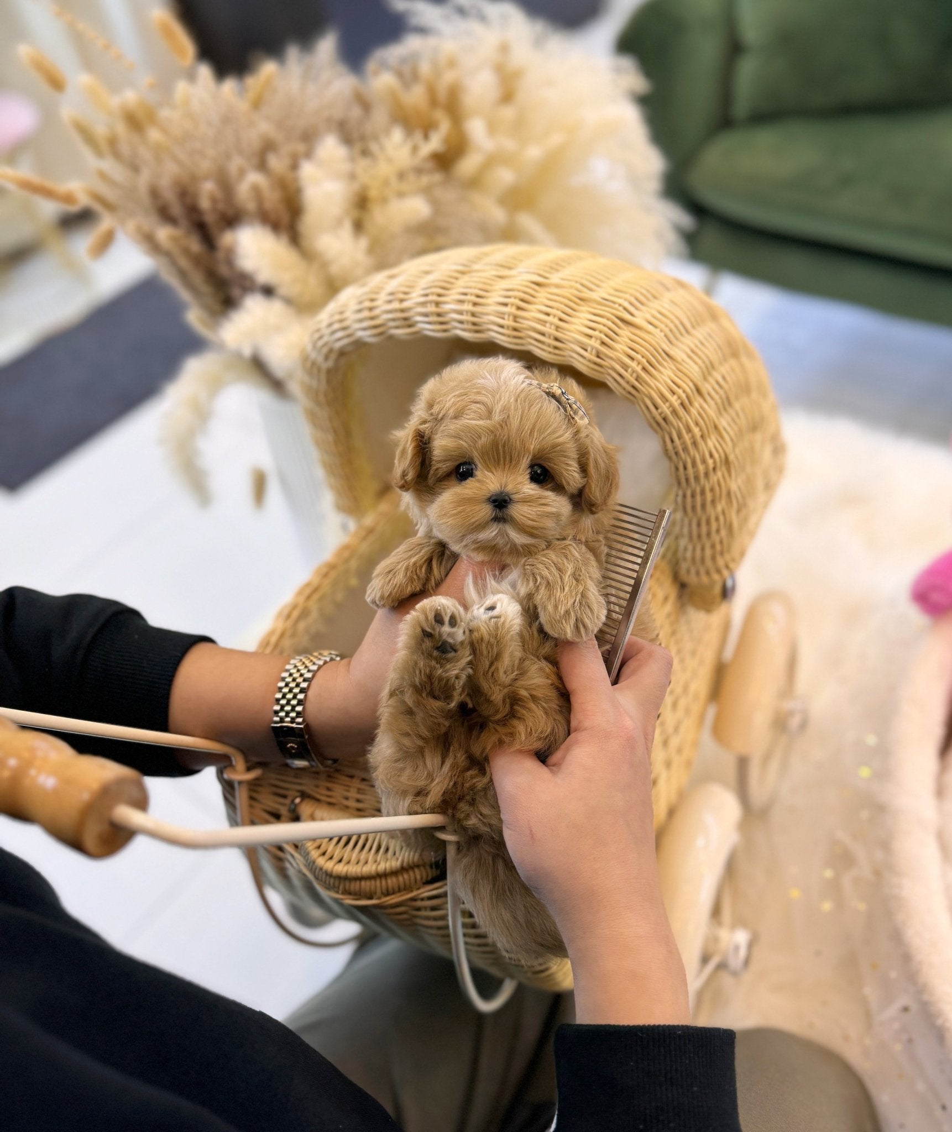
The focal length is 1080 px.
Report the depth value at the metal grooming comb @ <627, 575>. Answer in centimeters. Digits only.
52.1
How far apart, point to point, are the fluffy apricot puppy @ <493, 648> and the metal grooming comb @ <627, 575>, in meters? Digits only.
0.093
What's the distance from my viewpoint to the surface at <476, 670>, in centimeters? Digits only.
46.6
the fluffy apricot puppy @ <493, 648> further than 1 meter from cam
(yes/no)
No
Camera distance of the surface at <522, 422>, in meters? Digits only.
0.484
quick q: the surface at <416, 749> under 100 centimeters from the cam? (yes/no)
Yes
